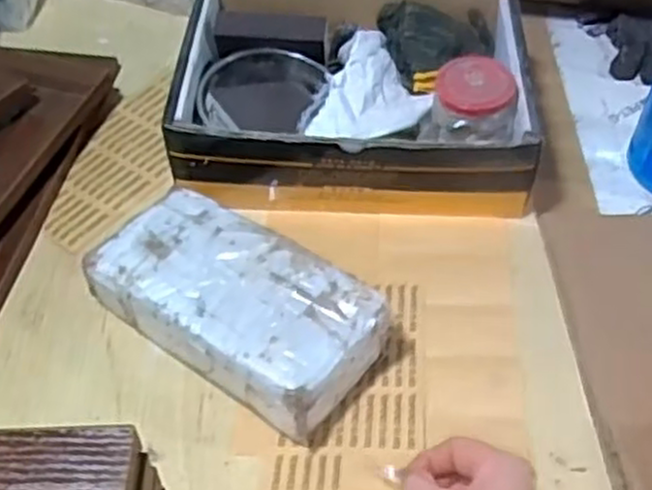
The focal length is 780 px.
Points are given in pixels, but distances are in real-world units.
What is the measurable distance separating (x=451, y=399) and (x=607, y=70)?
0.470m

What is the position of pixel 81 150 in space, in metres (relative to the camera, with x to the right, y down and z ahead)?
(-0.224, -0.087, 0.734)

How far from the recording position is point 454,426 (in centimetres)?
54.5

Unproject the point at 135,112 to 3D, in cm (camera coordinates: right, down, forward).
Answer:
(-18.6, -13.1, 77.8)

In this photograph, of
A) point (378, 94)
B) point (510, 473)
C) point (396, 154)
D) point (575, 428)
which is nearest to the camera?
point (510, 473)

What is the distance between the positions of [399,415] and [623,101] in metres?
0.456

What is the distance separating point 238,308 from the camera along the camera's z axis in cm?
54.6

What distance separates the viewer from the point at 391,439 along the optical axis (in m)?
0.540

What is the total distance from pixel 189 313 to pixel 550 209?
345 millimetres

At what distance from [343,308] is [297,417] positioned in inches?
3.20

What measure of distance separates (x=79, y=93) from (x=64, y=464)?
518mm

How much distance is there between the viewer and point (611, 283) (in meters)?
0.654

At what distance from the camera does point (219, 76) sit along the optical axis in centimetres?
67.0

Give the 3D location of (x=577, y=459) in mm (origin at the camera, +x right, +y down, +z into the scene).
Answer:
(174, 147, 527)

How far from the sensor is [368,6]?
2.459 ft

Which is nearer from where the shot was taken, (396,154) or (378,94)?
(396,154)

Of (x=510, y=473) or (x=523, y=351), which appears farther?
(x=523, y=351)

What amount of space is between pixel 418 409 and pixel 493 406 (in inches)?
2.12

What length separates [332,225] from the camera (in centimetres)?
68.0

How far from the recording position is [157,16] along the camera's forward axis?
0.880 m

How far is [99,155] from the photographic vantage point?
732 mm

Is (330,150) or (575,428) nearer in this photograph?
(575,428)

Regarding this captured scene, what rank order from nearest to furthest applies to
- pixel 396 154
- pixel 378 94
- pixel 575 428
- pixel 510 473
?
pixel 510 473 → pixel 575 428 → pixel 396 154 → pixel 378 94
